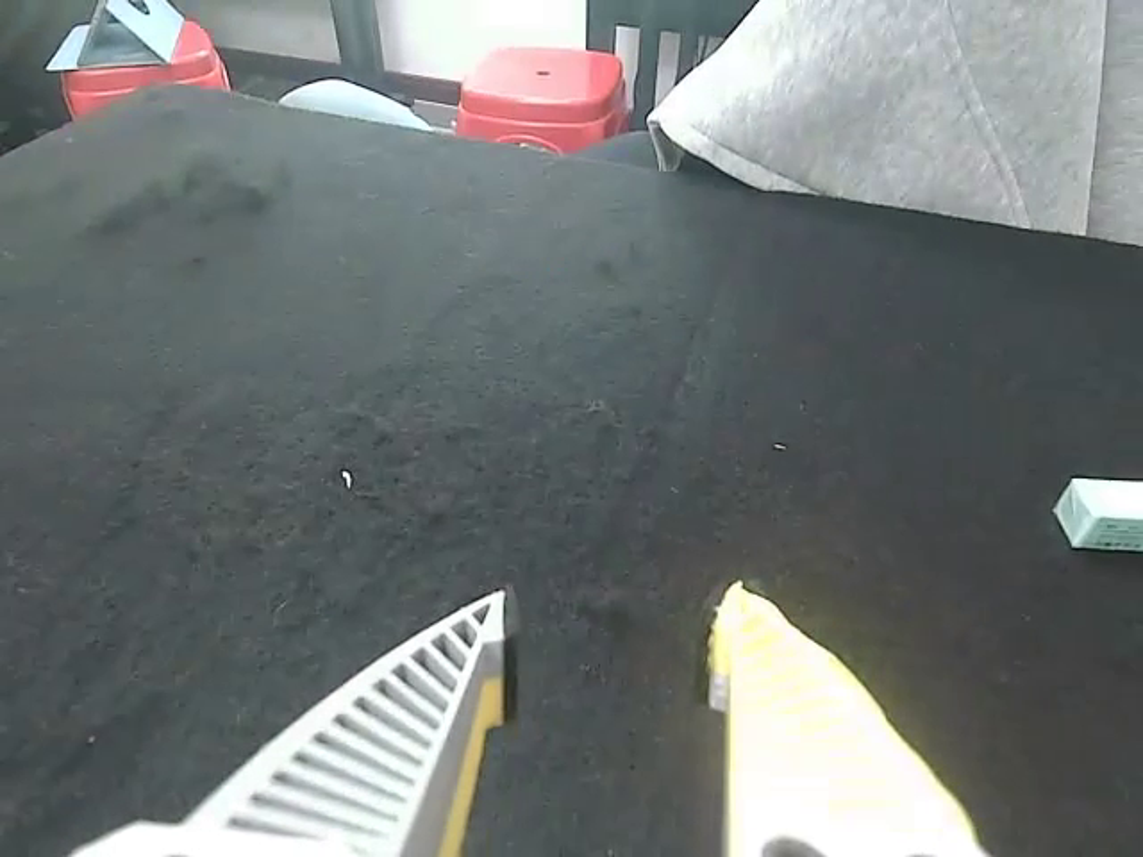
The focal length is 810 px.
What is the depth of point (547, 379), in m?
0.29
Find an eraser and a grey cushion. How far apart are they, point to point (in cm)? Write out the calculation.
Eraser: at (1099, 513), depth: about 23.5 cm
Grey cushion: at (949, 90), depth: about 36.1 cm
Offset in the image plane: about 17.4 cm
Depth offset = 36.1 - 23.5 = 12.6 cm
Straight-line distance = sqrt(offset in the image plane^2 + depth offset^2) = sqrt(17.4^2 + 12.6^2) = 21.5 cm
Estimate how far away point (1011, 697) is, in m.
0.21
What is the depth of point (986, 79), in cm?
35.5
